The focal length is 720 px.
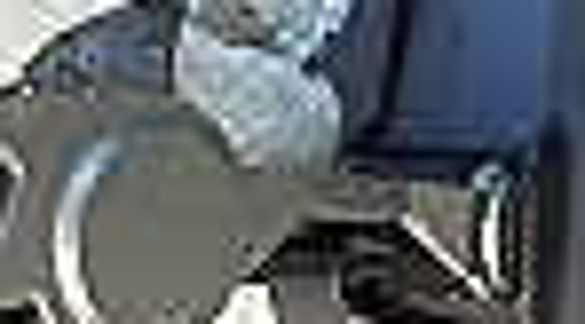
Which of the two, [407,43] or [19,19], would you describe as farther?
[19,19]

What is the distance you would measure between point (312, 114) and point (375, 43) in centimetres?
23.7

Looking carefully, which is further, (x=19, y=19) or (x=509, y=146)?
(x=19, y=19)

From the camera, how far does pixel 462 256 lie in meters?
0.588

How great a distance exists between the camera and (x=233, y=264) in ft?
1.218

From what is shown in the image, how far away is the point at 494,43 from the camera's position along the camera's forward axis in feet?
2.341

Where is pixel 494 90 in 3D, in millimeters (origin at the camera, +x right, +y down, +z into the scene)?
(202, -71, 705)

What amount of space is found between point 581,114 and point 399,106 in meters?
0.215

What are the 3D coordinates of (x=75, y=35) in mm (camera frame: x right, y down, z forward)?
(-182, -107, 601)

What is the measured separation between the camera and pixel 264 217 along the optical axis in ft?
1.419

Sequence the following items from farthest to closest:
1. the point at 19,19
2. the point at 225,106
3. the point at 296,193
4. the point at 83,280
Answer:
the point at 19,19 > the point at 225,106 > the point at 296,193 > the point at 83,280

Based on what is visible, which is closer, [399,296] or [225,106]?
[225,106]

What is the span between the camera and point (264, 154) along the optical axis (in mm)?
578

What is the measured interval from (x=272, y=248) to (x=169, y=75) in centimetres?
18.4

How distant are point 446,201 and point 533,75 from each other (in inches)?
7.50

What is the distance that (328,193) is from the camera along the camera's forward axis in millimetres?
479

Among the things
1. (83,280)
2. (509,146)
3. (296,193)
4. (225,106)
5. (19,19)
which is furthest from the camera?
(19,19)

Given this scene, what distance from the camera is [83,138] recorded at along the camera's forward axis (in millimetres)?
317

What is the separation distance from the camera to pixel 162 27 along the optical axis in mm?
567

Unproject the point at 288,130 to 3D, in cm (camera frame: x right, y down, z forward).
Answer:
(-0.3, -2.6, 58.4)

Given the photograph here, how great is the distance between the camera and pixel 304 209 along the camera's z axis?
456mm

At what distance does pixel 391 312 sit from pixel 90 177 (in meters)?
0.473

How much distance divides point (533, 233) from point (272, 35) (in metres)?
0.300
